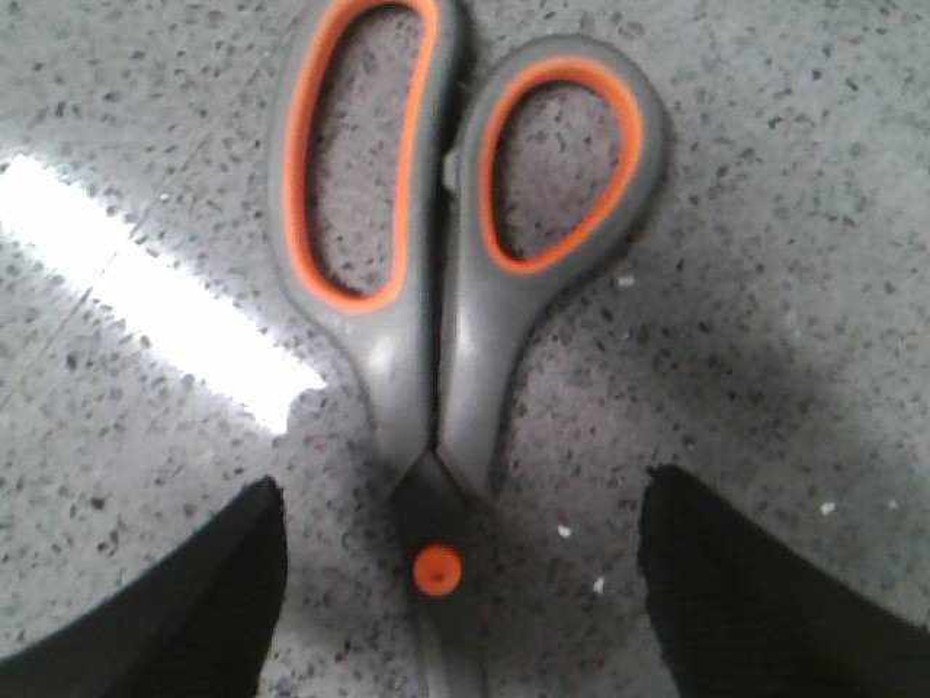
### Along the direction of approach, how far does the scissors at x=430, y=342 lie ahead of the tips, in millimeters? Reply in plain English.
To be level with the scissors at x=430, y=342, the gripper must still advance 37 millimeters.

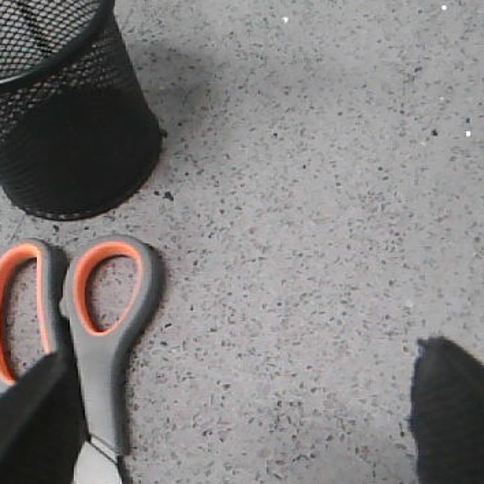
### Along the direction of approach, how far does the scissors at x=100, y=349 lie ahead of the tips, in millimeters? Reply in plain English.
To be level with the scissors at x=100, y=349, the gripper must still advance 135 millimeters.

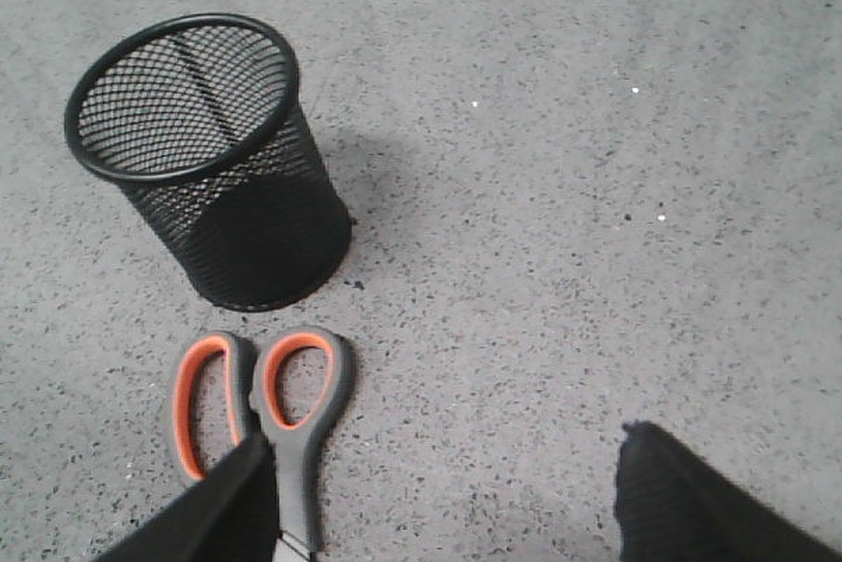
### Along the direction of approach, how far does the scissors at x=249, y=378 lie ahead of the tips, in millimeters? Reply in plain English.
To be level with the scissors at x=249, y=378, the gripper must still advance 163 millimeters.

